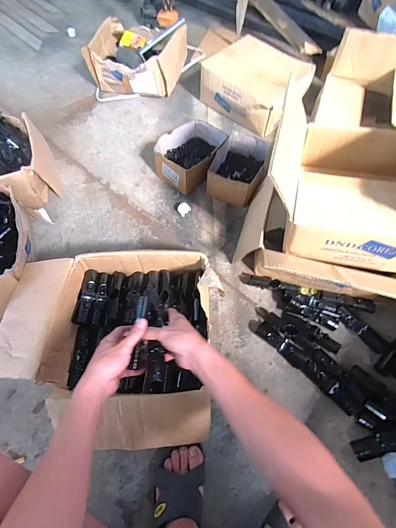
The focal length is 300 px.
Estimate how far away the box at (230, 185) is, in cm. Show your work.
Opposite edges: (251, 134), (224, 203)
Real span ≈ 22.7 cm
Apparent span = √((251 − 224)² + (203 − 134)²) = 74 px
Distance = focal length × real span / apparent span = 300 × 22.7 / 74 = 92.0 cm
